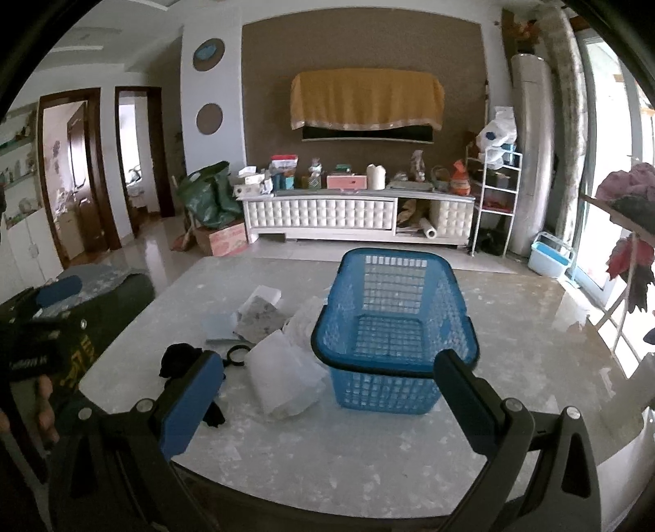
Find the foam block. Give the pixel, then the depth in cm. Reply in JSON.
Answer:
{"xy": [287, 377], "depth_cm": 31.1}

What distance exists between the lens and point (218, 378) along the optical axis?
9.5 centimetres

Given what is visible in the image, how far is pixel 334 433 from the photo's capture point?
27.5cm

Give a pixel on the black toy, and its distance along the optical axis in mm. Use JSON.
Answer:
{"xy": [180, 360], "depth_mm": 311}

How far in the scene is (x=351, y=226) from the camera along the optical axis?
5.699ft

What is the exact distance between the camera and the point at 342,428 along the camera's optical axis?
0.282 metres

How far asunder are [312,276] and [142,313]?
0.447 meters

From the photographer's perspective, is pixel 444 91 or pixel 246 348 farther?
pixel 444 91

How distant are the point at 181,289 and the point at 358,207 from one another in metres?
1.325

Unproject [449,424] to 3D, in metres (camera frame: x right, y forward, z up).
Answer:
(0.160, 0.264, -0.195)

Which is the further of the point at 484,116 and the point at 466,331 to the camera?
the point at 484,116

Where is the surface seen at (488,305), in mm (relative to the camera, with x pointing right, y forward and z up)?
(354, 477, -62)

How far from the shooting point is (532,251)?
135.3 cm

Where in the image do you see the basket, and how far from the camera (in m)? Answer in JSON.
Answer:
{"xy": [393, 327], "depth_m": 0.434}

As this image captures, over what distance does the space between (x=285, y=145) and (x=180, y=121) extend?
1836mm

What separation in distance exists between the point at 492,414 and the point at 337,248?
5.609 feet

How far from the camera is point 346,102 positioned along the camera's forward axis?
149.5 cm

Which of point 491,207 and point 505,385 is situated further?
point 491,207

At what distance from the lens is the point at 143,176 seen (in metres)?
2.810

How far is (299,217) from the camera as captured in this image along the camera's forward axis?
174.6cm
